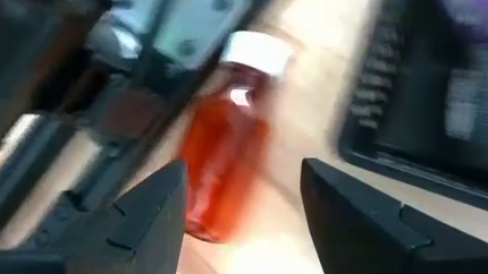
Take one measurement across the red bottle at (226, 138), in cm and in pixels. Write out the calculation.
Real size ≈ 10.4 cm
Endpoints: (203, 239), (251, 32)
Size in the image = √((251 - 203)² + (239 - 32)²) = 212 px
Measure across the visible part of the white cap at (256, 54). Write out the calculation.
Real size ≈ 1.8 cm
Endpoints: (253, 67), (263, 33)
Size in the image = √((263 - 253)² + (67 - 33)²) = 35 px
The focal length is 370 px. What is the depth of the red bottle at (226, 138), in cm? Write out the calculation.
Distance = focal length · real size / size in the image = 370 · 10.4 / 212 = 18.2 cm
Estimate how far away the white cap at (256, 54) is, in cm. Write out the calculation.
Distance = focal length · real size / size in the image = 370 · 1.8 / 35 = 19.0 cm
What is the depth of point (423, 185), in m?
0.125
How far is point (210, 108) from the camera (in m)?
0.189
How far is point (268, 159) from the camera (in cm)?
20.0
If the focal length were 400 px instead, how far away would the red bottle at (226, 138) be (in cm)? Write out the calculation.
Distance = focal length · real size / size in the image = 400 · 10.4 / 212 = 19.6 cm
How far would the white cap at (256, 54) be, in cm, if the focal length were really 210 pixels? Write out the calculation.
Distance = focal length · real size / size in the image = 210 · 1.8 / 35 = 10.8 cm
